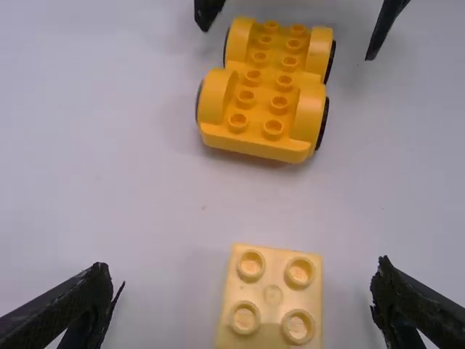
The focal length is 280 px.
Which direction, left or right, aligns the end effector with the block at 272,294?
Hmm, right.

